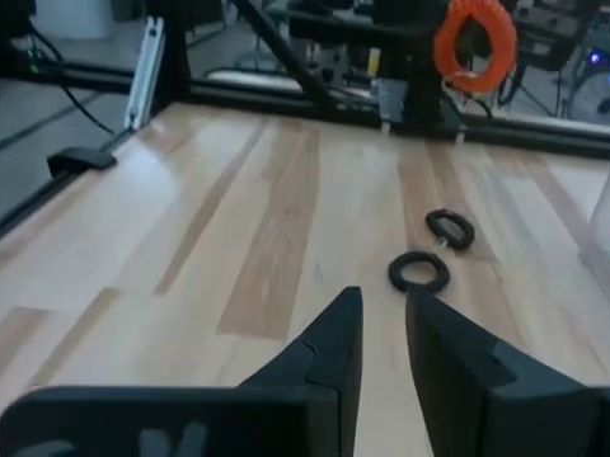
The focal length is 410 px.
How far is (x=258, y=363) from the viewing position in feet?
0.833

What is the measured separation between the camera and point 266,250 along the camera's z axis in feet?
1.129

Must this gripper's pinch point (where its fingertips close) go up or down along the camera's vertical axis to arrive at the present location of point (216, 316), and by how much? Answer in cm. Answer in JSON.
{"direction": "down", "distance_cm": 3.9}

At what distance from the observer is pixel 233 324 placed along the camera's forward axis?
0.278 meters

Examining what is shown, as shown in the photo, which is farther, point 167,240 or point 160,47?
point 160,47

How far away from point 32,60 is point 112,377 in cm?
55.5

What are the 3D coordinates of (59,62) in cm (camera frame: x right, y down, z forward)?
(-34.7, -23.6, 62.6)

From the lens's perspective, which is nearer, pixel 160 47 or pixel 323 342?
pixel 323 342

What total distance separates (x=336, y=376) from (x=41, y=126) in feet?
9.262

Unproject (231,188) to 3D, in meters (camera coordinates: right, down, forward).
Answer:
(-0.072, -0.040, 0.425)

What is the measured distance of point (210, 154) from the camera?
1.589ft

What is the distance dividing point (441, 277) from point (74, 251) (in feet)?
0.921

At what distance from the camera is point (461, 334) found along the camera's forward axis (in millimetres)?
74

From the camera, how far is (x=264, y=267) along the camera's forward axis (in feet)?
1.073

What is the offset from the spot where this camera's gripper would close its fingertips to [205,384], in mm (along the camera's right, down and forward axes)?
(-78, 69, 134)

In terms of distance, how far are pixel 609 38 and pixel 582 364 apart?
157.49 inches

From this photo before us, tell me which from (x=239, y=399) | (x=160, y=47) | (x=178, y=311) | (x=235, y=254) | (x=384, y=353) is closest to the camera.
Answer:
(x=239, y=399)

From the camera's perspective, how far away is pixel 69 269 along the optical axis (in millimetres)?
312

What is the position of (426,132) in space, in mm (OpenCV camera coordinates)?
(172, -136, 574)

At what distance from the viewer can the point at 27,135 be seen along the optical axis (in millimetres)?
2294

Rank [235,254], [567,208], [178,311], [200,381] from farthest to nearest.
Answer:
[567,208] → [235,254] → [178,311] → [200,381]

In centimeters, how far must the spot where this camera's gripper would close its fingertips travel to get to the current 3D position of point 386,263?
23.8

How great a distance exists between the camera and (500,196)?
0.451 meters

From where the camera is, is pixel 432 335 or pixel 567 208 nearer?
pixel 432 335

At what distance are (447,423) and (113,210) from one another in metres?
0.364

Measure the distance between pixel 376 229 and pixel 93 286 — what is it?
230 mm

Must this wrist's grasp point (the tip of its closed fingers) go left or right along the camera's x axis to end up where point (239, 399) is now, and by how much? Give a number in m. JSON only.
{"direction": "left", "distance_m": 0.027}
